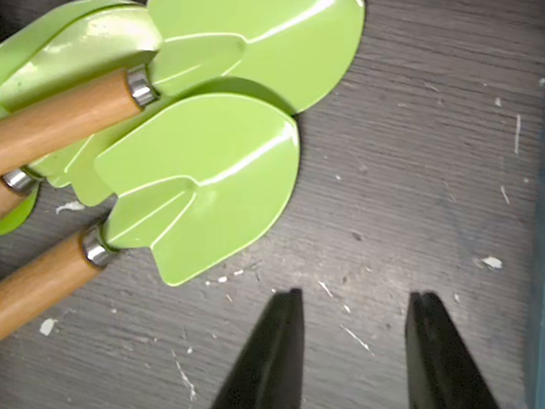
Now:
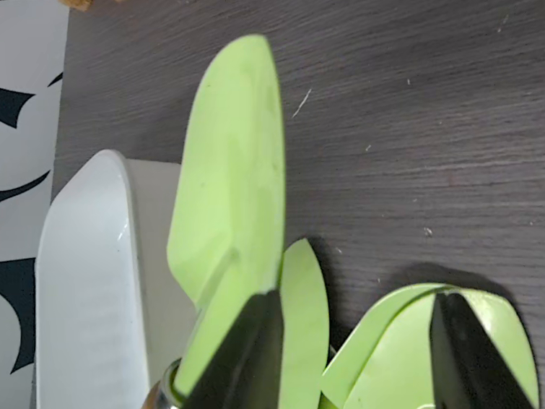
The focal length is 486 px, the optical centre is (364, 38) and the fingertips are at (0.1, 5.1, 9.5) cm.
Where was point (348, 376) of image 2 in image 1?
[11, 63]
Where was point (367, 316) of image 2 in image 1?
[43, 17]
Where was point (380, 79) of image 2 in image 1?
out of view
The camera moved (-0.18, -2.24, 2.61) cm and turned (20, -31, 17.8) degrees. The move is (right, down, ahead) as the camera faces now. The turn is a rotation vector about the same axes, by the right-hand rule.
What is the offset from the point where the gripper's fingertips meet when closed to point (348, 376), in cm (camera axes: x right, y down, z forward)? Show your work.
Match in image 1: (11, 63)
Lens distortion: small, but non-square pixels can throw off triangulation
Depth by eye ≈ 23.9 cm
Right of the camera ≈ -0.8 cm
Down from the camera ≈ 15.5 cm
Offset = (right, down, depth) - fingertips = (-0.8, 15.5, 23.9) - (0.1, 5.1, 9.5) = (-0.9, 10.4, 14.4) cm
Between the fingers? no
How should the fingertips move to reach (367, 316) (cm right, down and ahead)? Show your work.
Match in image 1: (43, 17)
Lens distortion: small, but non-square pixels can throw off triangulation
Depth by eye ≈ 23.7 cm
Right of the camera ≈ 0.2 cm
Down from the camera ≈ 12.6 cm
Offset = (right, down, depth) - fingertips = (0.2, 12.6, 23.7) - (0.1, 5.1, 9.5) = (0.1, 7.5, 14.2) cm
Between the fingers? no
